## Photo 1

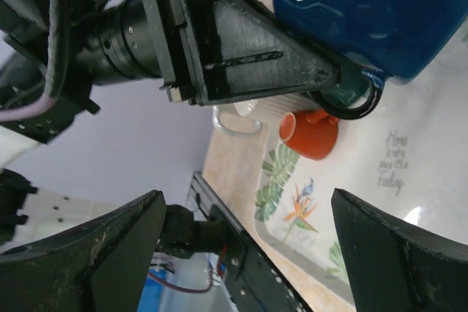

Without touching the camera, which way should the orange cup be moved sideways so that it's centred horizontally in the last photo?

left

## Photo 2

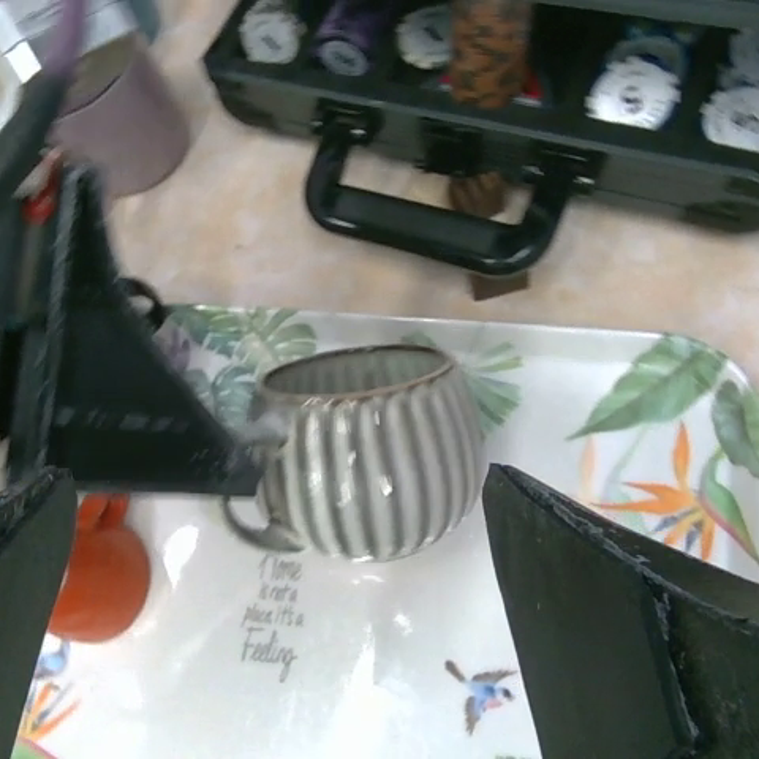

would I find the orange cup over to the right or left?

left

